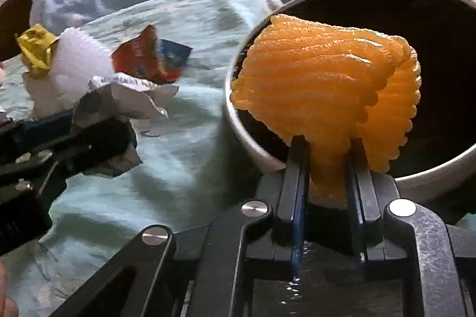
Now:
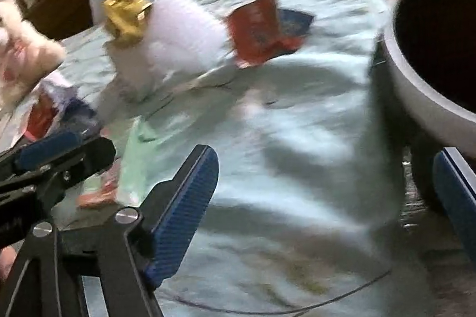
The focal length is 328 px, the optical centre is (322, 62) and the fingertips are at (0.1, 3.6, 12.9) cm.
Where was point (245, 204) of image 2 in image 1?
[112, 221]
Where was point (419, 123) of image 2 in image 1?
[251, 154]
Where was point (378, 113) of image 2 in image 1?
[223, 145]
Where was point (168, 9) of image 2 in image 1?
[69, 44]
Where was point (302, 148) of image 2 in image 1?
[158, 175]
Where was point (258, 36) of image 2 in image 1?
[140, 69]
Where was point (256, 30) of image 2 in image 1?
[139, 63]
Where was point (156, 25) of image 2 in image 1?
[60, 59]
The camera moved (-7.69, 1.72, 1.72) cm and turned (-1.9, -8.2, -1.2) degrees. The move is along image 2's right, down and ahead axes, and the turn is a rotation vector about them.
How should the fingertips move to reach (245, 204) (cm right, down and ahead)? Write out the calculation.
Same point in image 1: (112, 221)
Lens distortion: too large to triangulate
Depth ≈ 18.4 cm
Right of the camera ≈ -4.7 cm
Down from the camera ≈ 8.7 cm
Offset = (right, down, depth) - fingertips = (-4.7, 8.7, 18.4) - (0.1, 3.6, 12.9) = (-4.8, 5.1, 5.5) cm
Would closing now pinch that exact spot? no
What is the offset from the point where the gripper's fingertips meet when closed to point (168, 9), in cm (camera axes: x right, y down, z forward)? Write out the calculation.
Same point in image 1: (69, 44)
Lens distortion: too large to triangulate
Depth ≈ 28.4 cm
Right of the camera ≈ -14.6 cm
Down from the camera ≈ -5.0 cm
Offset = (right, down, depth) - fingertips = (-14.6, -5.0, 28.4) - (0.1, 3.6, 12.9) = (-14.7, -8.6, 15.5) cm
Would closing now pinch that exact spot? no
